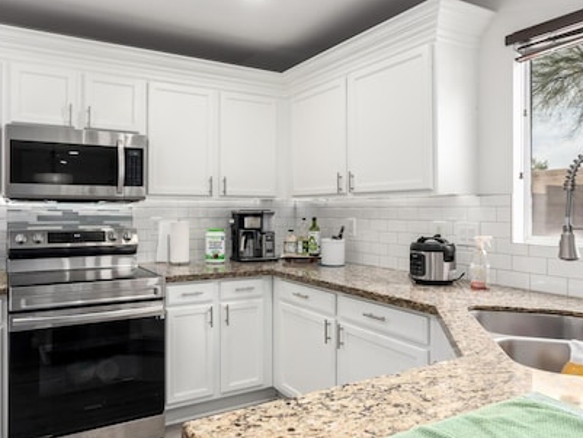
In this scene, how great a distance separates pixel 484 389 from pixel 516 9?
6.87 feet

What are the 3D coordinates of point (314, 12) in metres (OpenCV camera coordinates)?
(0.13, -1.24, 2.87)

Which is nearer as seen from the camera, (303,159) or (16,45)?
(16,45)

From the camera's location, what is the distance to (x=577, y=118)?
7.85 ft

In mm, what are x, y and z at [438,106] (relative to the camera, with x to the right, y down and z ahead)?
(721, -562, 2484)

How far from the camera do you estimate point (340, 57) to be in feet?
9.77

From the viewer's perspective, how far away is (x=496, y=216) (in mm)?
2609

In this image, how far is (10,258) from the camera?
104 inches

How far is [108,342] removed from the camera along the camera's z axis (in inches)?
95.9

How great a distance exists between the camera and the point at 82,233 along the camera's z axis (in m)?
2.83

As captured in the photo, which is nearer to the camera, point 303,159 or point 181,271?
point 181,271

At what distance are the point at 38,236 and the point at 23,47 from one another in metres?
1.09

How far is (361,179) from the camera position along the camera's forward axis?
2903mm

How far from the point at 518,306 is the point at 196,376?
176cm

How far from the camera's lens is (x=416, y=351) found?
7.13 ft

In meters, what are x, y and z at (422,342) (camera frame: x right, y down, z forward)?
(0.54, 0.52, 2.15)

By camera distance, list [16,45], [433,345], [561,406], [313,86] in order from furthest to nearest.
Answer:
1. [313,86]
2. [16,45]
3. [433,345]
4. [561,406]

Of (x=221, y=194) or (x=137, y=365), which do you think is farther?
(x=221, y=194)

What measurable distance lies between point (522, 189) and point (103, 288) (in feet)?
7.17

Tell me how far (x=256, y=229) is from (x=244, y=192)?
0.89 feet

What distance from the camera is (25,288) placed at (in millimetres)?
2215

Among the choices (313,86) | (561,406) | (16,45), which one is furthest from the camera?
(313,86)

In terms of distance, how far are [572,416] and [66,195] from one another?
2451 millimetres
